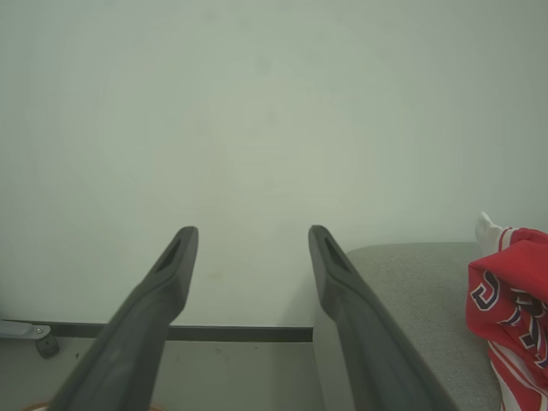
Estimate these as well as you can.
the grey seat at pixel (411,279) depth from viewpoint = 17.1 in
the spot at (309,119) depth from viewpoint = 20.9 in
the spot at (154,214) depth from viewpoint = 23.8 in
the spot at (541,218) depth from viewpoint = 22.8 in
the spot at (292,240) depth from viewpoint = 24.6 in
